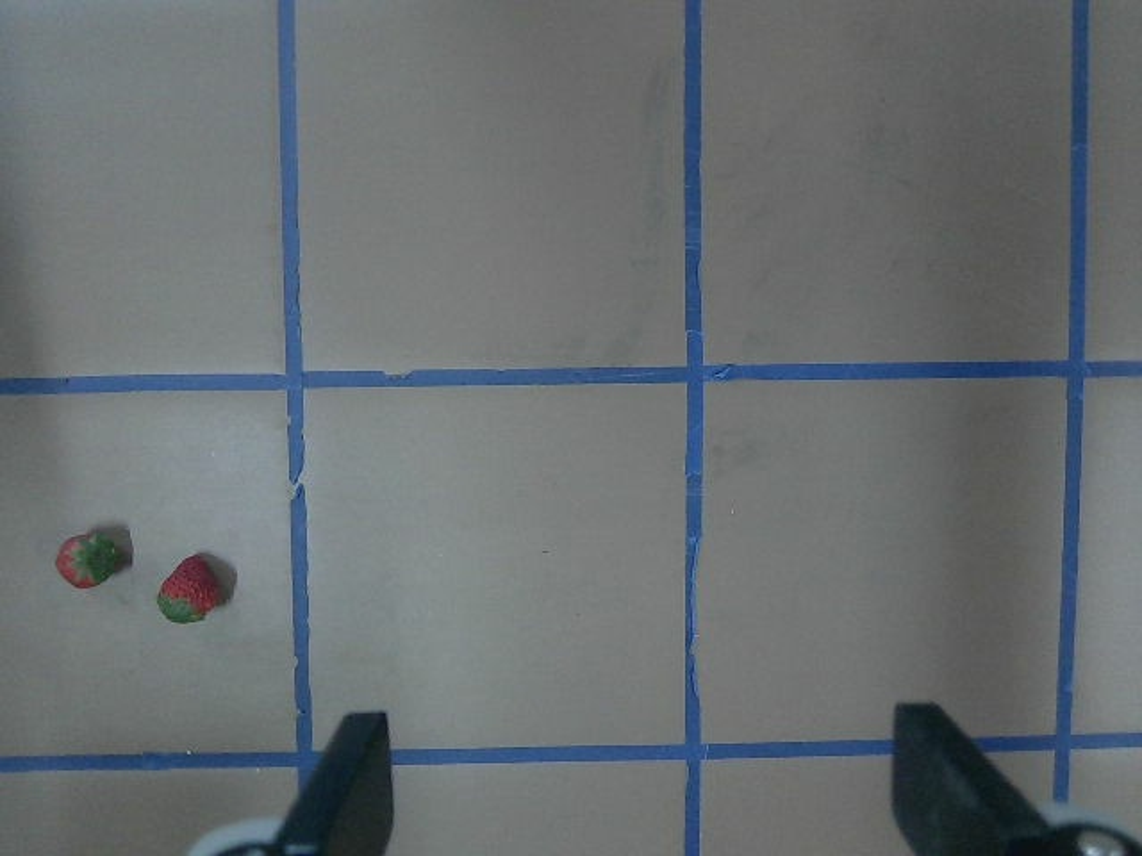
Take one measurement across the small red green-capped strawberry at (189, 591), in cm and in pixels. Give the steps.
Real size ≈ 3.0 cm
Opposite edges: (172, 574), (208, 610)
Size in pixels = √((208 − 172)² + (610 − 574)²) = 51 px
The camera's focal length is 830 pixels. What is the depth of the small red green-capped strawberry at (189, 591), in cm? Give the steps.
Distance from the camera = focal length × real size ÷ size in pixels = 830 × 3.0 ÷ 51 = 48.8 cm
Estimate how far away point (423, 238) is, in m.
0.499
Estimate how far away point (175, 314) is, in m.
0.499
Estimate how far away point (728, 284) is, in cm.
50.4
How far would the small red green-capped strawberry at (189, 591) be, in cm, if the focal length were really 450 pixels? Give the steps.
Distance from the camera = focal length × real size ÷ size in pixels = 450 × 3.0 ÷ 51 = 26.5 cm
